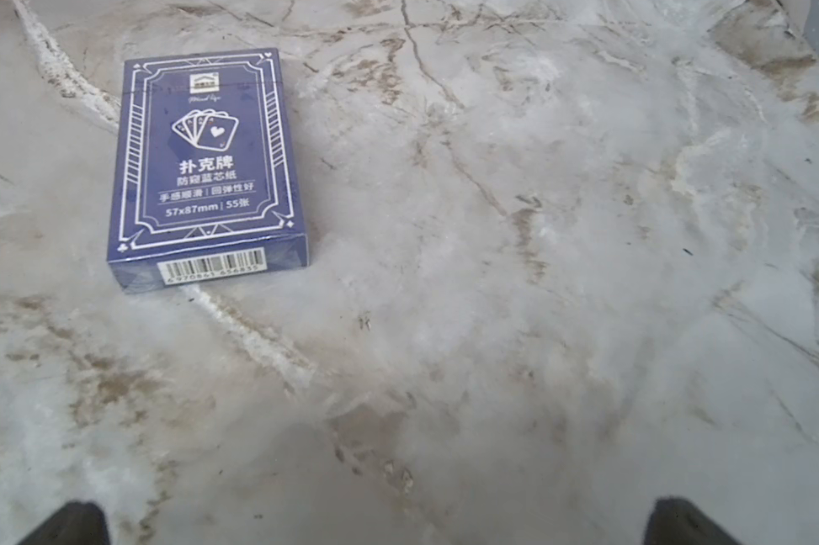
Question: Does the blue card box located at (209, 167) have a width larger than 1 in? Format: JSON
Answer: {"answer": true}

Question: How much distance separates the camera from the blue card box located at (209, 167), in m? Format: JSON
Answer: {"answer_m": 0.188}

